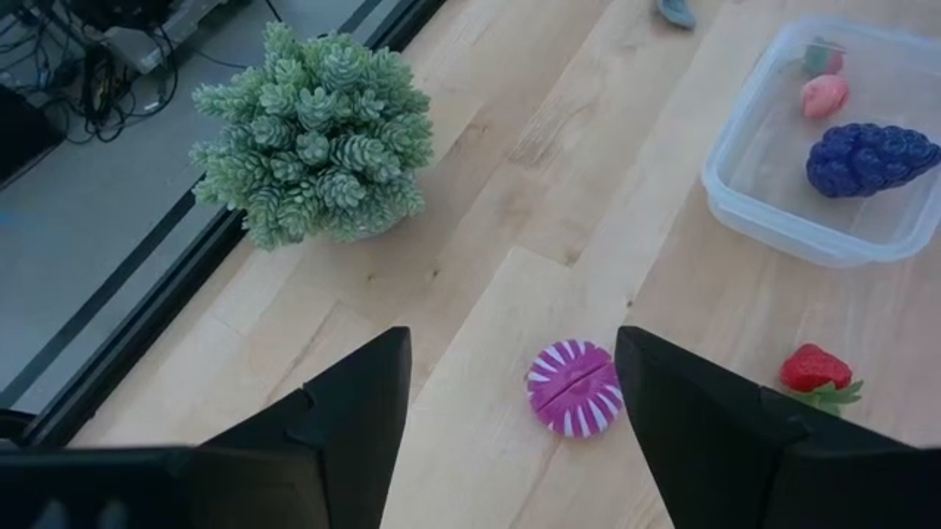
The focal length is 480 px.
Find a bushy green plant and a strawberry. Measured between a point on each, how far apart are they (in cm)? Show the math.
Bushy green plant: pixel (312, 160), depth ≈ 26.4 cm
Strawberry: pixel (818, 382), depth ≈ 25.3 cm
Difference across the image ≈ 30.0 cm
Depth difference = 26.4 - 25.3 = 1.1 cm
Total distance = √(difference across the image² + depth difference²) = √(30.0² + 1.1²) = 30.0 cm
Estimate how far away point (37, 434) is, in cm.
33.2
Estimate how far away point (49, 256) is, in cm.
170.4
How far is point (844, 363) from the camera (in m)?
0.255
